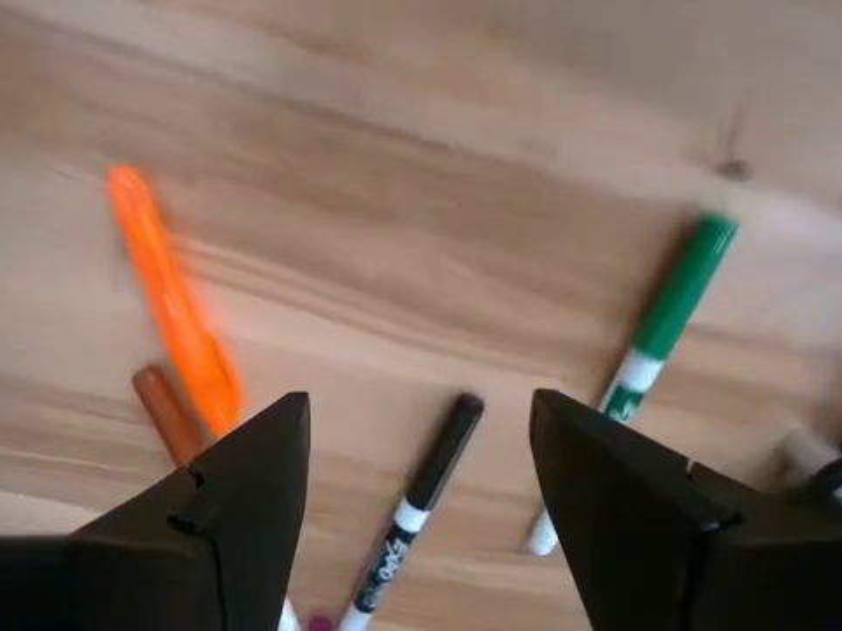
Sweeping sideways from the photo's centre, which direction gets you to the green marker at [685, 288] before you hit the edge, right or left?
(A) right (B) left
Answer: A
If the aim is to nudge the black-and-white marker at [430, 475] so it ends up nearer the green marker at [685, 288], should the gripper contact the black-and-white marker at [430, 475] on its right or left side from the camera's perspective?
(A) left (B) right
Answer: A
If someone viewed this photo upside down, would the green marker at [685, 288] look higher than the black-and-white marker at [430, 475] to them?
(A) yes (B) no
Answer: B
